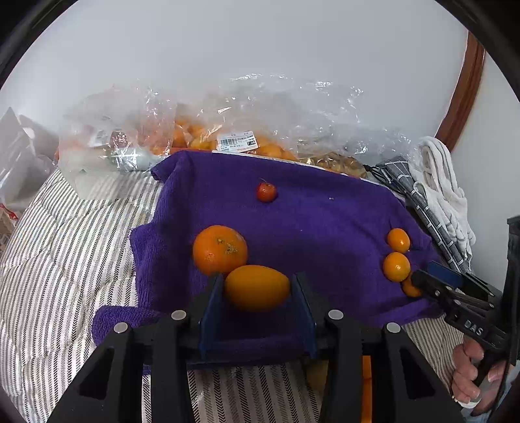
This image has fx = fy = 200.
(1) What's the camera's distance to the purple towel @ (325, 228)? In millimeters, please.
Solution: It's about 223 millimeters away.
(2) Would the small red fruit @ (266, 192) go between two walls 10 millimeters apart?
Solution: no
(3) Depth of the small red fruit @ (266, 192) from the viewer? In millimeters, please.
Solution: Looks like 220 millimeters.
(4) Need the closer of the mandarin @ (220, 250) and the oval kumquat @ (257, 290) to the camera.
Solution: The oval kumquat, I think.
